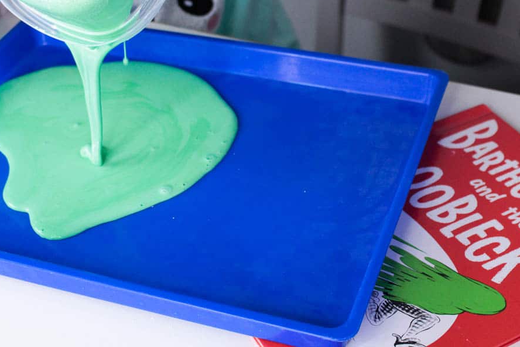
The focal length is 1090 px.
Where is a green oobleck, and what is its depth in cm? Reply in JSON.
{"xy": [134, 143], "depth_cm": 94.6}
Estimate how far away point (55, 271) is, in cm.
80.5
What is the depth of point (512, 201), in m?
0.883
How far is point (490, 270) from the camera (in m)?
0.825
